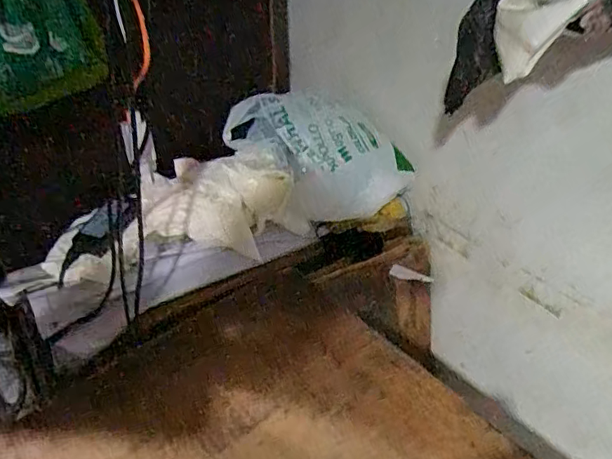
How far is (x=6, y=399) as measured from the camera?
1513mm

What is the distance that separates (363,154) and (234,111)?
266 millimetres

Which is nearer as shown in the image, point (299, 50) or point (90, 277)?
point (90, 277)

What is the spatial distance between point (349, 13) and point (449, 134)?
33.2 centimetres

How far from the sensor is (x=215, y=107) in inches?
41.47

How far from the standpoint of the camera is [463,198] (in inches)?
42.80

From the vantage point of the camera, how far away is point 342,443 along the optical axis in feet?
2.411

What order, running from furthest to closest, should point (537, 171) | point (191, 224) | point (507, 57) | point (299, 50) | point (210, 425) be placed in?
point (299, 50), point (191, 224), point (537, 171), point (210, 425), point (507, 57)

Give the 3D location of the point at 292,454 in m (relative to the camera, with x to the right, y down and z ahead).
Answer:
(-0.017, 0.288, 0.723)

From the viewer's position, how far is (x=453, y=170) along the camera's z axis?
3.567 feet

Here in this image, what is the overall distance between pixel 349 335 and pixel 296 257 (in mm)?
233

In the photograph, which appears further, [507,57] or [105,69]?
[105,69]

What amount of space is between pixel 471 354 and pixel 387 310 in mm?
208

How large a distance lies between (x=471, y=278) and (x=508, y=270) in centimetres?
9.0

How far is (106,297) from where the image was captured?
0.929 metres

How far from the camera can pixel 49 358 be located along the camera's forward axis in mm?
947

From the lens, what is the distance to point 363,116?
1.134m

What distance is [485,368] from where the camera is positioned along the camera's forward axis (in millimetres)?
1163

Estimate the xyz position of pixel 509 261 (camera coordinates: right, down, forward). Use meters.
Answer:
(0.375, 0.059, 1.030)

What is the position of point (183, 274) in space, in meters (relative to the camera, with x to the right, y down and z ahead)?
(-0.216, 0.079, 1.006)

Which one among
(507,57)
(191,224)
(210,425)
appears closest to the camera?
(507,57)

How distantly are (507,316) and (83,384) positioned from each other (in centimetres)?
77.1

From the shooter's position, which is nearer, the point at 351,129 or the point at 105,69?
the point at 105,69
